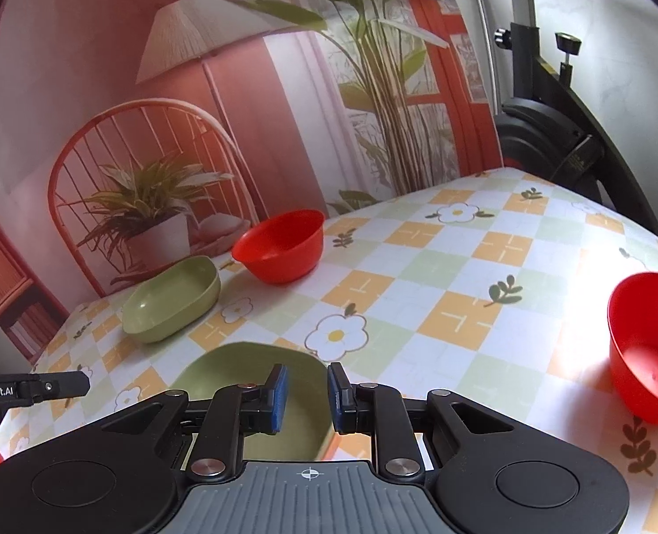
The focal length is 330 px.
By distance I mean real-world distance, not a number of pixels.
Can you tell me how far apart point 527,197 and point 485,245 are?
0.439ft

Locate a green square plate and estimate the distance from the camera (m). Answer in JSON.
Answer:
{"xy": [233, 373], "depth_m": 0.192}

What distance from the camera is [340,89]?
52.9 cm

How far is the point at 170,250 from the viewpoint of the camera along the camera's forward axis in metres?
0.609

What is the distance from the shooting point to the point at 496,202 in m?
0.389

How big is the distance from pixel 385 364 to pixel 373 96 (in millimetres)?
489

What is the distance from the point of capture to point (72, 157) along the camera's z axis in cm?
44.6

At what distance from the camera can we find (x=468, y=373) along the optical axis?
0.208 metres

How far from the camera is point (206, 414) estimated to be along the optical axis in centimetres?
7.3

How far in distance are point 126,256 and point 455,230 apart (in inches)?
24.03

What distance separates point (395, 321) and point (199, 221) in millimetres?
467

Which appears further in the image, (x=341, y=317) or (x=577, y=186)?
(x=577, y=186)

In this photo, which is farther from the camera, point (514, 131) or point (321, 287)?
point (514, 131)

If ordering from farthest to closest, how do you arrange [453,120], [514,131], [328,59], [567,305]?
[514,131]
[453,120]
[328,59]
[567,305]

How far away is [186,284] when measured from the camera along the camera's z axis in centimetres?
45.3

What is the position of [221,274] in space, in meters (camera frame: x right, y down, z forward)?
(-0.154, 0.009, 0.458)

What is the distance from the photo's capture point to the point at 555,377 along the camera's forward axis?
176 mm

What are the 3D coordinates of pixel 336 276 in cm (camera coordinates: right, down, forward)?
(0.8, 1.0, 36.1)

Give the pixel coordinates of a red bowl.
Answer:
(282, 245)
